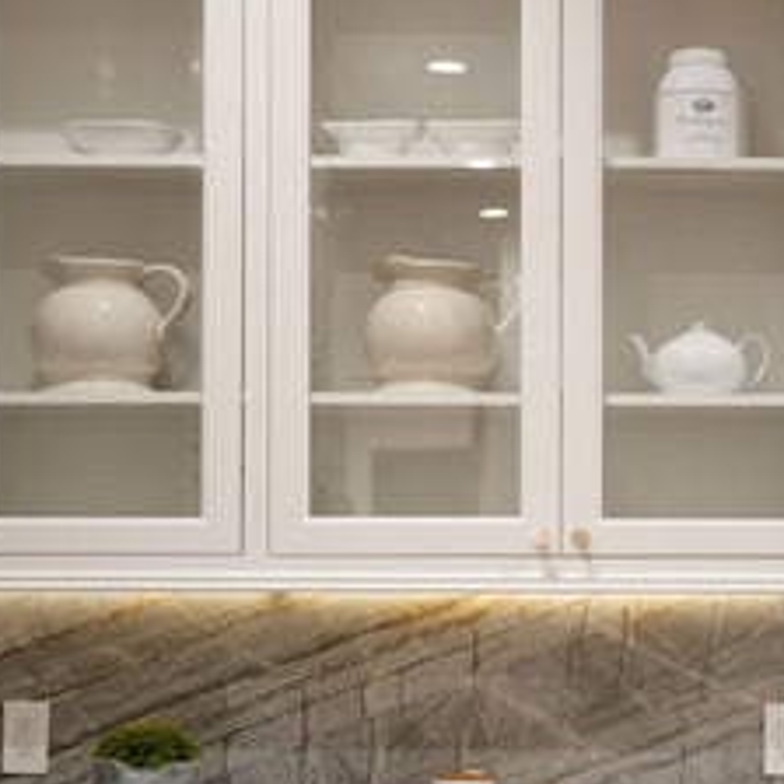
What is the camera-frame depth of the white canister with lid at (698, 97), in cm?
321.5
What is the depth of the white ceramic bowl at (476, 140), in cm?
321.3
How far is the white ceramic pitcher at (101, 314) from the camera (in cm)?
318.4
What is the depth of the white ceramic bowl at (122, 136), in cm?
319.5
